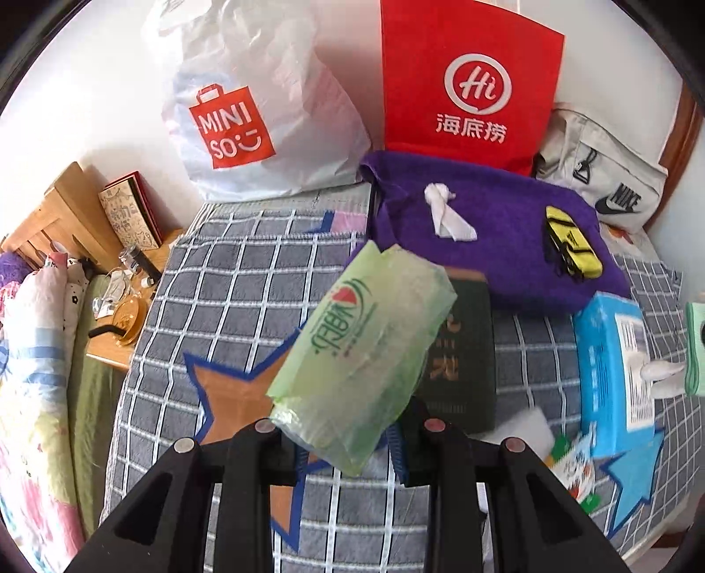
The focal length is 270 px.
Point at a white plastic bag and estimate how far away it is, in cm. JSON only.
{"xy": [260, 122], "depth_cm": 21.2}
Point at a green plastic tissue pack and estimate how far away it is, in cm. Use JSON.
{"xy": [346, 381], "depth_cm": 6.9}
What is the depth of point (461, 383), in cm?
15.4
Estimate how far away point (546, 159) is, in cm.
28.8
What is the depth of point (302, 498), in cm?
17.2
